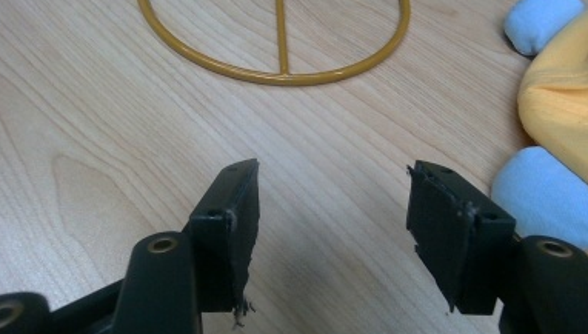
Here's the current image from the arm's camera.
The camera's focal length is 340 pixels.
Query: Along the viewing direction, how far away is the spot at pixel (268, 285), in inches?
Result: It's about 4.7 in away.
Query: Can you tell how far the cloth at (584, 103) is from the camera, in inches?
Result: I'd estimate 6.0 in.
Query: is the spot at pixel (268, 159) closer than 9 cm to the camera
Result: No
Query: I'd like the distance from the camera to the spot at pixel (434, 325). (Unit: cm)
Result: 11.8 cm.
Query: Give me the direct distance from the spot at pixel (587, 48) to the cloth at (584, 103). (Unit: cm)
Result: Around 3.7 cm.
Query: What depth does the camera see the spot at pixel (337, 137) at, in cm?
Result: I'd estimate 15.4 cm.
